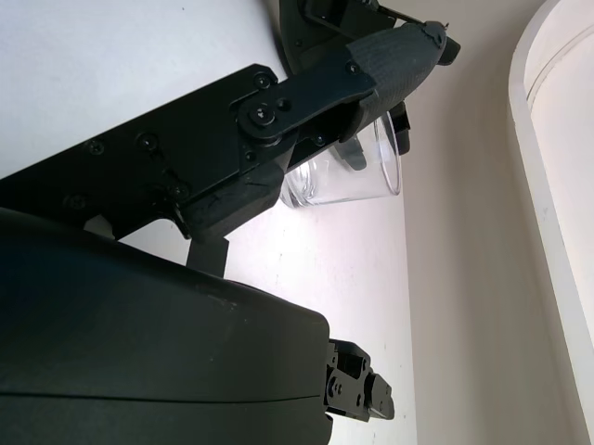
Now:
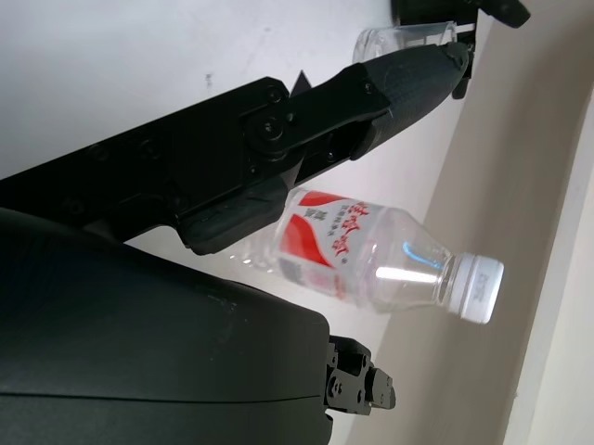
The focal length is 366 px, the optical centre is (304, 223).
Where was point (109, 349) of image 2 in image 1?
on the gripper
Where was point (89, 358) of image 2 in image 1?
on the gripper
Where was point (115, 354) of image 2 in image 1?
on the gripper
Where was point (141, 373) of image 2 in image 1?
on the gripper
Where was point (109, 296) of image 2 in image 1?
on the gripper
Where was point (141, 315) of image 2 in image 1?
on the gripper
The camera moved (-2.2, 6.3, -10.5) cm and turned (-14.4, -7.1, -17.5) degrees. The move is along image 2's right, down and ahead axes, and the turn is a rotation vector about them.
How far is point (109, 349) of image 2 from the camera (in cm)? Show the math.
Same point in image 1: it moves with the camera, so can't triangulate
Estimated depth ≈ 5.5 cm
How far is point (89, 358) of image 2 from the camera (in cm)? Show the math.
Same point in image 1: it moves with the camera, so can't triangulate
Estimated depth ≈ 5.3 cm
